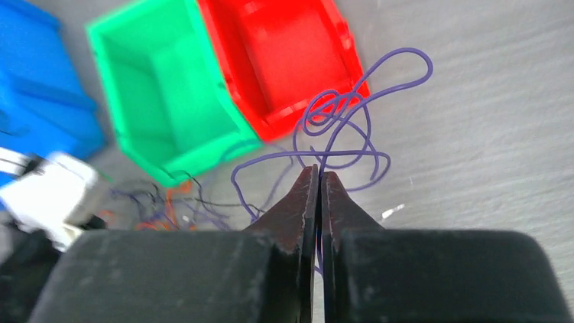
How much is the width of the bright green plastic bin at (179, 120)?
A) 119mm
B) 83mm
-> A)
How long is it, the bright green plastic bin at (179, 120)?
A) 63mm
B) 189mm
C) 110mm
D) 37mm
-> B)
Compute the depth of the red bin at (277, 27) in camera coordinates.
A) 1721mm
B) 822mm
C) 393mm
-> C)
